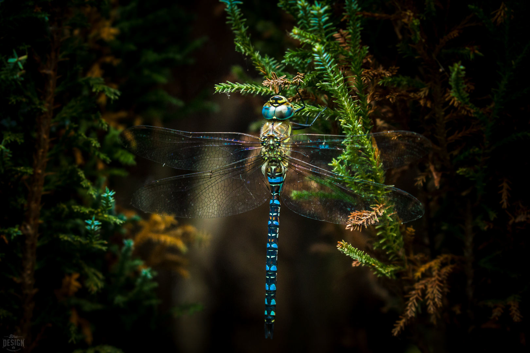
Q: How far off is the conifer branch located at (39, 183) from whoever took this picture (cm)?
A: 11.1 cm
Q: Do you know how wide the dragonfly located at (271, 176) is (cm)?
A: 8.7 cm
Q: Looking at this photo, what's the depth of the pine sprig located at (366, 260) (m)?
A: 0.091 m
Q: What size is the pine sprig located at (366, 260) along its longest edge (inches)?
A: 0.6 in
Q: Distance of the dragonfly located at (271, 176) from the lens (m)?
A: 0.104 m
